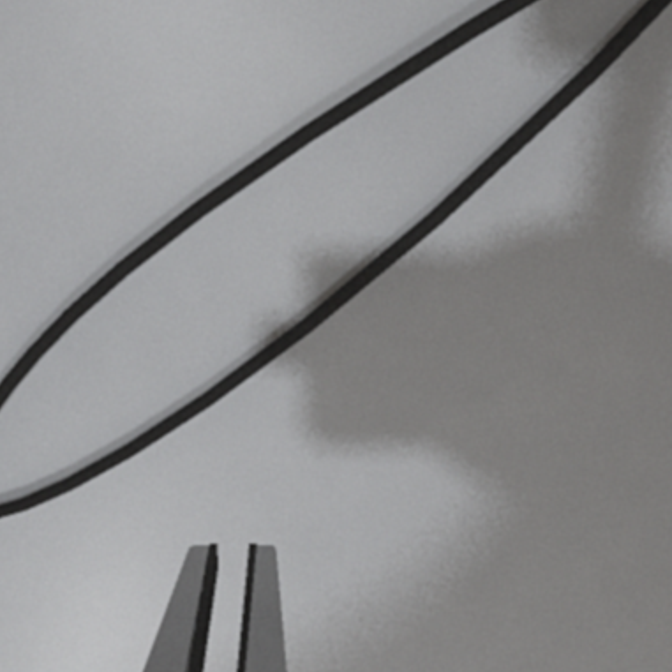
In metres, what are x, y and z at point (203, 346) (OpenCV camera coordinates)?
(-0.049, 0.004, 0.292)

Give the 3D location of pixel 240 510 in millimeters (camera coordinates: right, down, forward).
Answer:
(-39, 72, 320)

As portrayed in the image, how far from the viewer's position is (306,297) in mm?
285

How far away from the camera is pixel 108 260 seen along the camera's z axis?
279 mm

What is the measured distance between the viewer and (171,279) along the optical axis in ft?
0.92

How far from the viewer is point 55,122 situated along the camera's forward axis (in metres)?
0.26

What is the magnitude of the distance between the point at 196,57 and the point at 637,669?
318 mm

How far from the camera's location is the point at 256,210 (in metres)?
0.27

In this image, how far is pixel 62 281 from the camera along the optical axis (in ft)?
0.92

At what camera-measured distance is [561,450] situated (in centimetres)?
31.1

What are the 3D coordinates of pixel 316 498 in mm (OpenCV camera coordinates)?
(-8, 66, 318)

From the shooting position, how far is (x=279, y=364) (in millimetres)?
295

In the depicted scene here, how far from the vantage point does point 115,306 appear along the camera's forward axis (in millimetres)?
285
